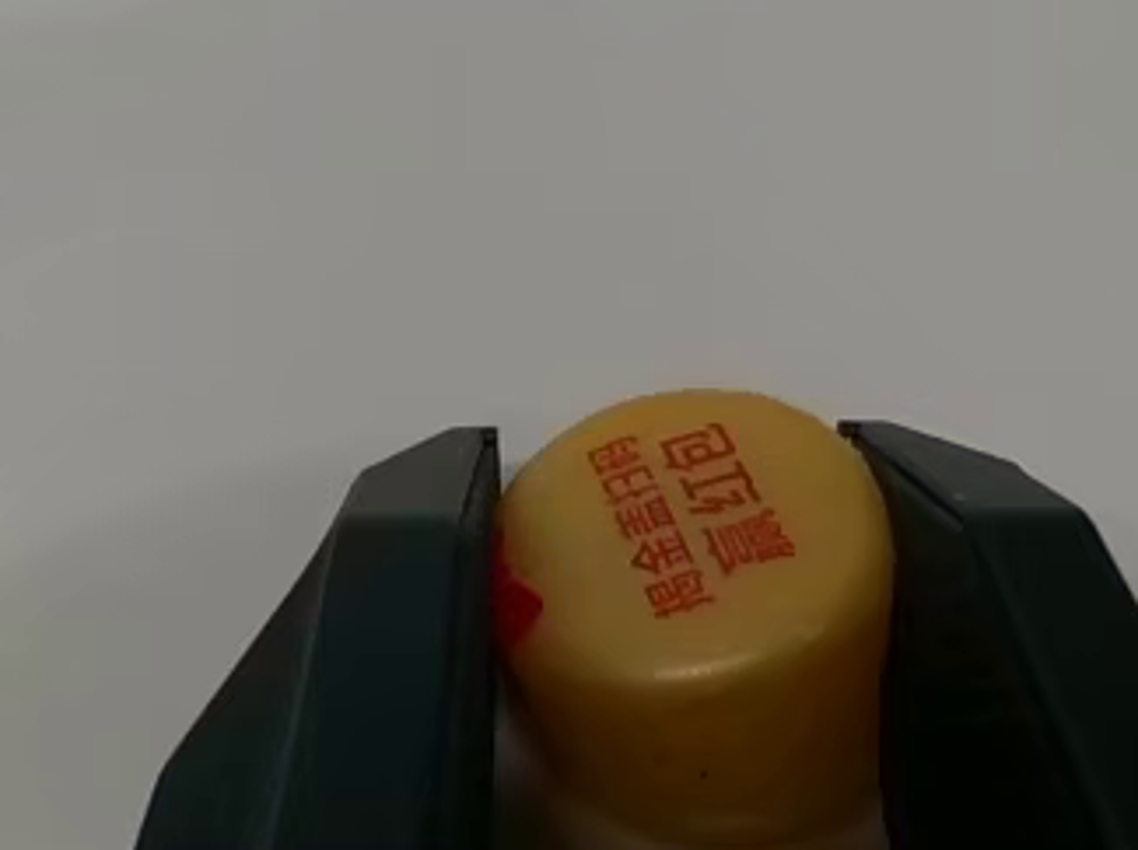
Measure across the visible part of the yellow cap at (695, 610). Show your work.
Physical span ≈ 2.9 cm
Opposite edges: (695, 393), (695, 841)
Span in pixels = 841 - 393 = 448 px
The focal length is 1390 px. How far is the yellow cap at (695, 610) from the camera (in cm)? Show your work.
Depth = focal length × physical span / span in pixels = 1390 × 2.9 / 448 = 9.0 cm
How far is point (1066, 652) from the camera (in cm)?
6.8
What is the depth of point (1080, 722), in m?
0.06
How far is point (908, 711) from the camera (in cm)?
8.2
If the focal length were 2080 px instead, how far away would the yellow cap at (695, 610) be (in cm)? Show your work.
Depth = focal length × physical span / span in pixels = 2080 × 2.9 / 448 = 13.5 cm
